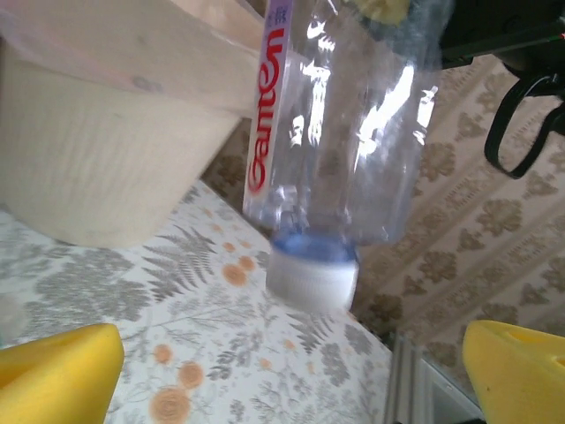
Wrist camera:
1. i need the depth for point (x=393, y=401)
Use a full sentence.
The camera sees point (x=393, y=401) at a depth of 0.535 m.
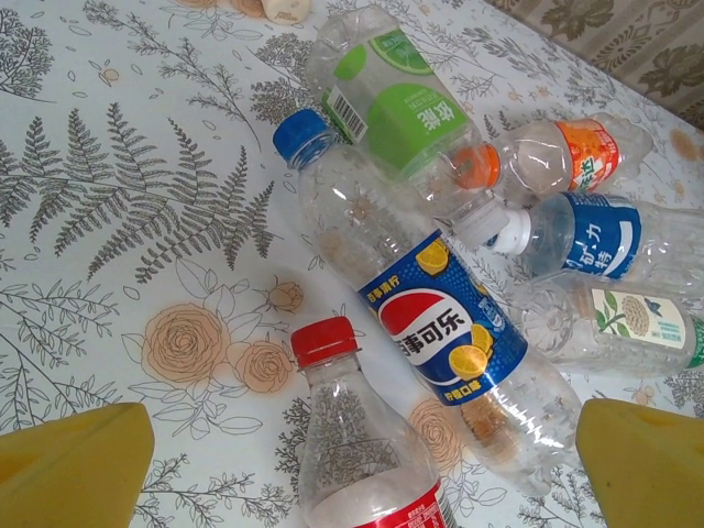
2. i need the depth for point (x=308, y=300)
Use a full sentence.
The camera sees point (x=308, y=300) at a depth of 0.243 m.
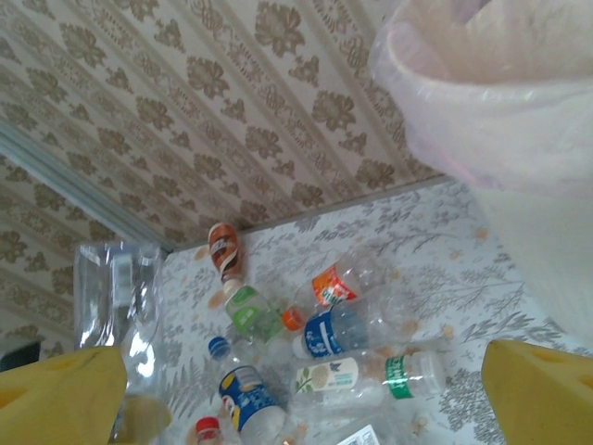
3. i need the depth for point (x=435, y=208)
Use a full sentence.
The camera sees point (x=435, y=208) at a depth of 0.513 m.
